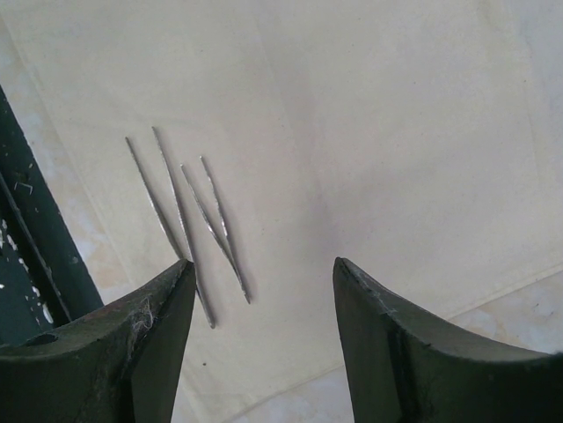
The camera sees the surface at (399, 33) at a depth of 24.5 cm.
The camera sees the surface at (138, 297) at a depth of 10.1 cm.
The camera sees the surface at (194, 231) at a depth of 25.7 cm.
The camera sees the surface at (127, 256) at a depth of 25.9 cm.
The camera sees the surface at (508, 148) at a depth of 24.7 cm.
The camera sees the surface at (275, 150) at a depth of 25.2 cm.
